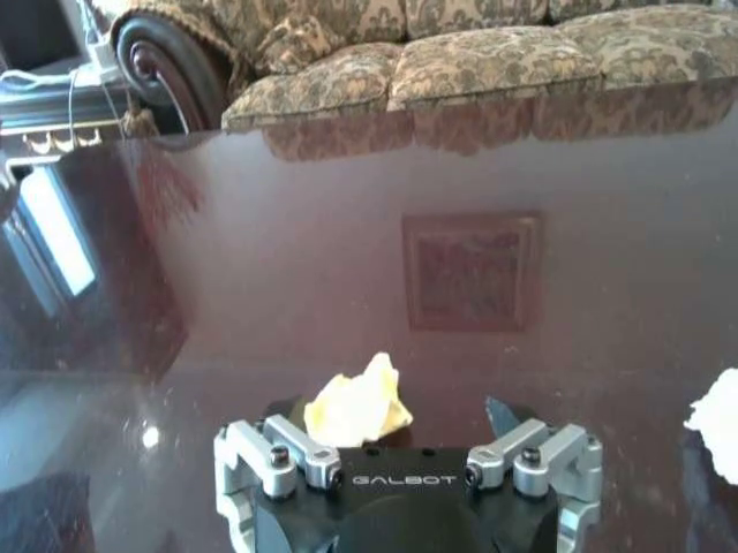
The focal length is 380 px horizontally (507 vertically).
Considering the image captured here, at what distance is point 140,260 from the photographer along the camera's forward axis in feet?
1.426

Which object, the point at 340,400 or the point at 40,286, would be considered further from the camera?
the point at 40,286

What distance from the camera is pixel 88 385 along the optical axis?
0.997ft

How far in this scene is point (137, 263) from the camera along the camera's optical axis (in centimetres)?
43.2

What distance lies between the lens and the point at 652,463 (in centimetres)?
20.7

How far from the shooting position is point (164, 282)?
0.396 m

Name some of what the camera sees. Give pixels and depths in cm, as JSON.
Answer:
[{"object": "small yellowish scrap", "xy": [360, 403], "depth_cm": 23.1}]

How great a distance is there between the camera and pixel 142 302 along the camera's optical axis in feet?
1.237

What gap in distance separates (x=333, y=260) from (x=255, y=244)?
103mm

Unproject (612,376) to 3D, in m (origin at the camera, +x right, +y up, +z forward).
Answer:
(0.159, -0.048, 0.248)

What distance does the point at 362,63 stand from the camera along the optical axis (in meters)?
1.187

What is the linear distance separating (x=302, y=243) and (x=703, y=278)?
363mm

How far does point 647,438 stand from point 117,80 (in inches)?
63.70

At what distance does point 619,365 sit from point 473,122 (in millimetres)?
418

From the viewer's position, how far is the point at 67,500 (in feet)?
0.778

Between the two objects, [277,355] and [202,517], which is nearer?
[202,517]

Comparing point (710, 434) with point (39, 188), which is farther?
point (39, 188)

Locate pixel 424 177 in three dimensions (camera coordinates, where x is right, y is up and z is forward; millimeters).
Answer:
(66, 100, 487)
